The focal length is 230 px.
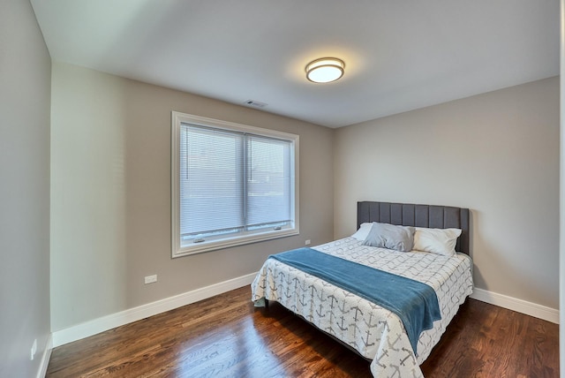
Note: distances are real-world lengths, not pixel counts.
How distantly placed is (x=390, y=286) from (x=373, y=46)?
199 centimetres

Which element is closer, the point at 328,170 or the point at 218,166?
the point at 218,166

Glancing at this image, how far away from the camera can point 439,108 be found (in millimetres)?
3150

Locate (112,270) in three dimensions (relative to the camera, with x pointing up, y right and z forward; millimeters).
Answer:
(-827, -1722, 2318)

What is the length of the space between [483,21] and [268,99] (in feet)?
6.92

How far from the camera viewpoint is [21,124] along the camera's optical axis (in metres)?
1.38

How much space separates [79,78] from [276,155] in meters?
2.47

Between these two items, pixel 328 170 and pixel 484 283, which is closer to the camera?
pixel 484 283

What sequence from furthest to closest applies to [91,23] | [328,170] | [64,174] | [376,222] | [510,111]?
1. [328,170]
2. [376,222]
3. [510,111]
4. [64,174]
5. [91,23]

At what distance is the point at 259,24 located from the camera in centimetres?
163

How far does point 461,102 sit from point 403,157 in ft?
3.18

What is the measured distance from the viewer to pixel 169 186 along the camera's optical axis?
2.66 metres

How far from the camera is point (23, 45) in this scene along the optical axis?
137cm

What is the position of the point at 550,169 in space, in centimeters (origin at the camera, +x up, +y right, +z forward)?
(21, 279, 238)

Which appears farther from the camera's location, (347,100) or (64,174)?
(347,100)

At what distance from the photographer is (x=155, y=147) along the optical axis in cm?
258

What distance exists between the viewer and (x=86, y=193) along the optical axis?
2188 millimetres

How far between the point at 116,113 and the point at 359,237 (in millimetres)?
3452

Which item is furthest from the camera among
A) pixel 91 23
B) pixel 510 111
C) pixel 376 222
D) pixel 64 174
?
pixel 376 222

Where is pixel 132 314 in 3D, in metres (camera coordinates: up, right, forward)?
(-1.33, -1.58, 2.41)

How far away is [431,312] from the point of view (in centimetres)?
179

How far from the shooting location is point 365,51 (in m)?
1.94

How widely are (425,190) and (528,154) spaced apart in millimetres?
1080
